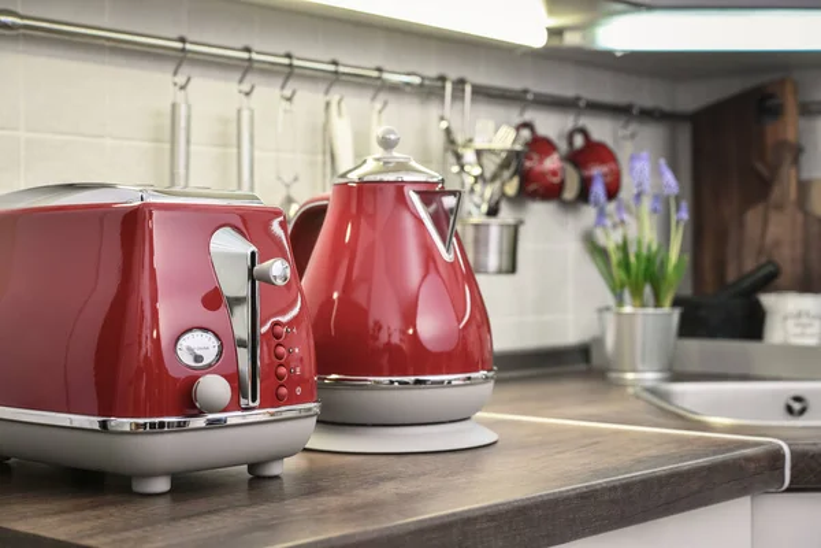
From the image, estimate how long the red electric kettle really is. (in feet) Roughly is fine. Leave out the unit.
1
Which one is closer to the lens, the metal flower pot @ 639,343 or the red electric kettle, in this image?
red electric kettle
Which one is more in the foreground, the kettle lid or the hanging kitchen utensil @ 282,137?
kettle lid
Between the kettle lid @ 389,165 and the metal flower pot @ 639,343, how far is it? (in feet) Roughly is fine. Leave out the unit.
2
